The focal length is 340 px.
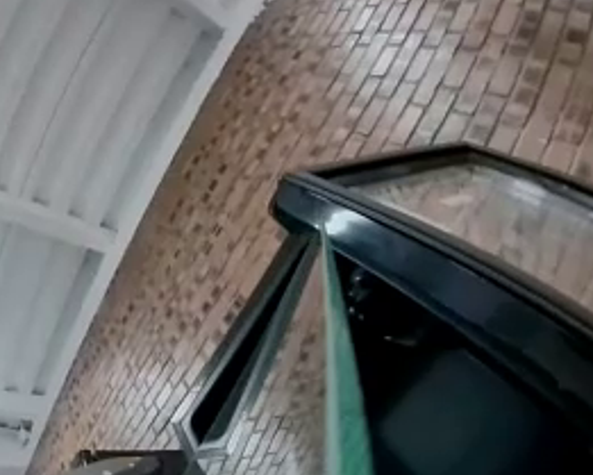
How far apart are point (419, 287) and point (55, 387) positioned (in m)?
2.427

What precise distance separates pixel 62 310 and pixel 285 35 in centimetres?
215.0

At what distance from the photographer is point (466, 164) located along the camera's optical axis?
546mm

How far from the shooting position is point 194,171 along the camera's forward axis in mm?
1491

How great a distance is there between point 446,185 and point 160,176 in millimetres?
1559

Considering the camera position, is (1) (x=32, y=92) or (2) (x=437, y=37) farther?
(1) (x=32, y=92)

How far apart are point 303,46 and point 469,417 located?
129.9cm

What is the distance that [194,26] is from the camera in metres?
1.930

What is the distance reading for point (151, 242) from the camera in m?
1.517

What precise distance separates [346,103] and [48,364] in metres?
2.597

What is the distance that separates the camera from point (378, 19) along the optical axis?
3.598 ft

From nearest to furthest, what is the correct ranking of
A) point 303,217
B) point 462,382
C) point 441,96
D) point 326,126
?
point 303,217, point 462,382, point 441,96, point 326,126

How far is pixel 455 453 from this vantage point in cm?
48.3

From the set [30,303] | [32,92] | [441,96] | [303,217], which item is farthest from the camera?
[30,303]

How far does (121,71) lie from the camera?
1.756m

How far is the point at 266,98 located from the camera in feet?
4.359

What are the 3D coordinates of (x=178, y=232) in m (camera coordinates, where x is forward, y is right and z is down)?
(1.394, -0.490, -0.028)

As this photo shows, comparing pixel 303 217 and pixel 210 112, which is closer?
pixel 303 217

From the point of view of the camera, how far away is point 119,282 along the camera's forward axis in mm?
1612

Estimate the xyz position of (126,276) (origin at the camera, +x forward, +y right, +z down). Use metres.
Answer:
(1.583, -0.853, 0.181)

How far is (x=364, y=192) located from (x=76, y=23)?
1.990 meters

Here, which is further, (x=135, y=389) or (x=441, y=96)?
(x=135, y=389)

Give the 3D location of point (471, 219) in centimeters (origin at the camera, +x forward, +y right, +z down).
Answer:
(39.5, 19.7, -2.4)
